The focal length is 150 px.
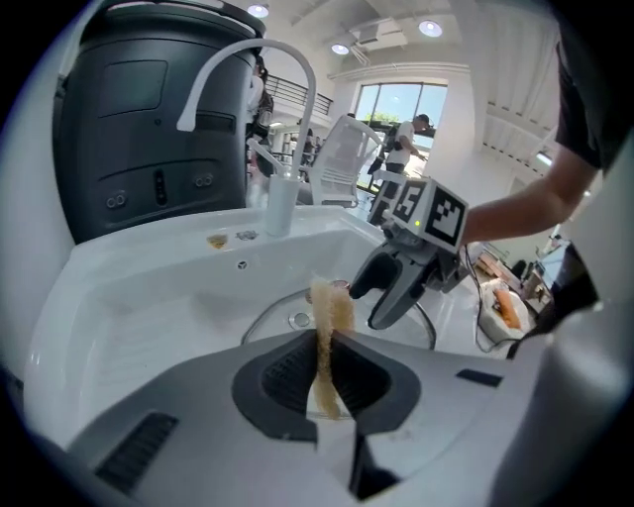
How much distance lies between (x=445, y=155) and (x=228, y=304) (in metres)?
5.12

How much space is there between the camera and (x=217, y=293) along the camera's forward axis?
0.24 metres

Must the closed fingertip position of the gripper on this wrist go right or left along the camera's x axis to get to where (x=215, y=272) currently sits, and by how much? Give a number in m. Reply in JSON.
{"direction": "left", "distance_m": 0.187}

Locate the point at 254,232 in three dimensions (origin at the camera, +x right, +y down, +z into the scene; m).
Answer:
(-0.134, -0.043, 0.290)

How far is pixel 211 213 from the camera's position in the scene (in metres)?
0.26

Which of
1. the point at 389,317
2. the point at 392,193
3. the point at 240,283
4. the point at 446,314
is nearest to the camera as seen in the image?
the point at 389,317

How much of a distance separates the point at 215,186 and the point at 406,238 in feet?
1.63

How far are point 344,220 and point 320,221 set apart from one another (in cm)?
8.9

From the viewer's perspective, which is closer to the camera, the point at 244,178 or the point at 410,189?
the point at 410,189

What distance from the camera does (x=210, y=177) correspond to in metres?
0.34

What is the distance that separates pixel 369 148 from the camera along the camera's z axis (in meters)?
0.87

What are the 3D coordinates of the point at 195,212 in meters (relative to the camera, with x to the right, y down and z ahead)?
(-0.358, -0.119, 0.350)

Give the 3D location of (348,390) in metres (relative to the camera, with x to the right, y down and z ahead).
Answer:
(0.018, 0.086, 0.072)

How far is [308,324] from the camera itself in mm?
332

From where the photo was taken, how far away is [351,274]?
0.41 metres

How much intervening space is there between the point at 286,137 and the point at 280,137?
240 millimetres

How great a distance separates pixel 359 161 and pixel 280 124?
19.438 feet

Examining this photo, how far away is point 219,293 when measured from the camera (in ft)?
0.79

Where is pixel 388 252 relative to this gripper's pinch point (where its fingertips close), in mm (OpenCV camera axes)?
(99, -55, 106)

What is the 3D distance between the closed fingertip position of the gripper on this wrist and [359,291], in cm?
14.7

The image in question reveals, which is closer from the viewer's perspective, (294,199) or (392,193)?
(294,199)

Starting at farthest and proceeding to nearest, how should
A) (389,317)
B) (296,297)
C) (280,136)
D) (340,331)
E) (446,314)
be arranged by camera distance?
(280,136) → (296,297) → (446,314) → (389,317) → (340,331)

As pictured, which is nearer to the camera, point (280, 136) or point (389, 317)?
point (389, 317)

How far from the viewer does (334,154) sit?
78.2cm

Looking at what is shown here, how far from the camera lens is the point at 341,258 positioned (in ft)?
1.40

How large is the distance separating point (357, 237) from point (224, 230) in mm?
324

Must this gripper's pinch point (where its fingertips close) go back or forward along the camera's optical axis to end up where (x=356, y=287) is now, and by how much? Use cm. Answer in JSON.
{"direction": "forward", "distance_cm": 13.3}
